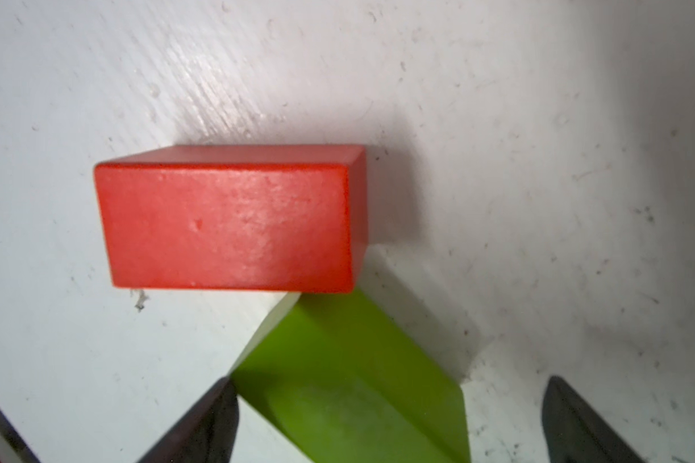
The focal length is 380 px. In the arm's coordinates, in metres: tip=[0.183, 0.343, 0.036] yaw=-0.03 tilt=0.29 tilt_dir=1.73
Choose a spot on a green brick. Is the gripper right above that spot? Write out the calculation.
Green brick: pixel (342, 383)
Spot straight below the gripper: (393, 397)
Gap right in the picture ≈ -0.012 m
Gap up in the picture ≈ 0.005 m
Picture right, in the arm's axes = (cos(yaw), sin(yaw)) = (cos(-0.03), sin(-0.03)) = (1.000, -0.030)
Picture up, in the arm's axes = (-sin(yaw), cos(yaw)) = (0.030, 1.000)
Move = gap right * picture right + gap up * picture up = -0.012 * (1.000, -0.030) + 0.005 * (0.030, 1.000) = (-0.012, 0.005) m
Target = tip + move = (0.183, 0.343) + (-0.012, 0.005) = (0.171, 0.348) m
Length of the move = sqrt((-0.012)^2 + 0.005^2) = 0.013 m
Lined up (within 0.02 m)? 0.013 < 0.02, so yes
